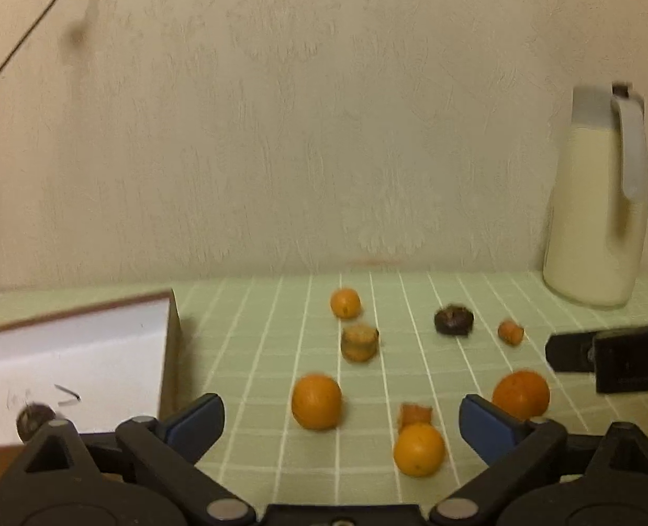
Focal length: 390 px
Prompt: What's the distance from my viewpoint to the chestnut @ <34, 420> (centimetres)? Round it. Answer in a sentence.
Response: In this image, the depth of the chestnut @ <34, 420> is roughly 23 centimetres.

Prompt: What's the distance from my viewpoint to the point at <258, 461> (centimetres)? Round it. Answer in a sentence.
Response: In this image, the depth of the point at <258, 461> is roughly 23 centimetres.

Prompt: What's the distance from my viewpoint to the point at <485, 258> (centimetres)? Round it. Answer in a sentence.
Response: In this image, the depth of the point at <485, 258> is roughly 52 centimetres.

